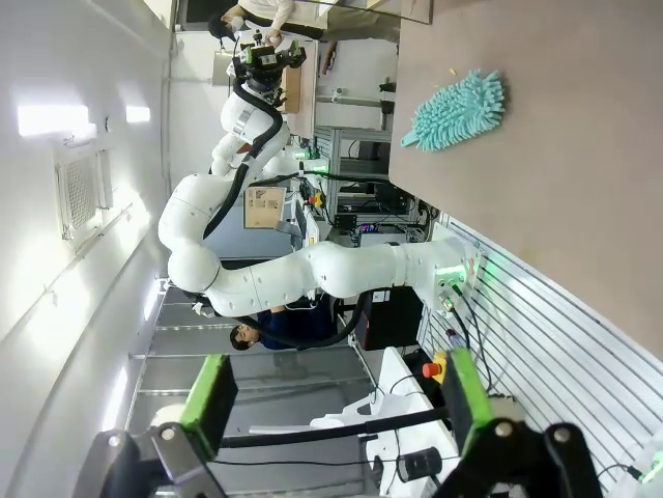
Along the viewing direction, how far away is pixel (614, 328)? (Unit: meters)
Roughly 0.484 m.

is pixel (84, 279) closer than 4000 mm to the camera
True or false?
True.

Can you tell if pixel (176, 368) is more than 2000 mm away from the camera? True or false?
True.

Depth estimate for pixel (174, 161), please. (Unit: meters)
Roughly 6.301 m.

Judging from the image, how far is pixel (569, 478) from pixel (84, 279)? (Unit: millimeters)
Roughly 3538 mm.

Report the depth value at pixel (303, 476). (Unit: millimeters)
Roughly 3015 mm.

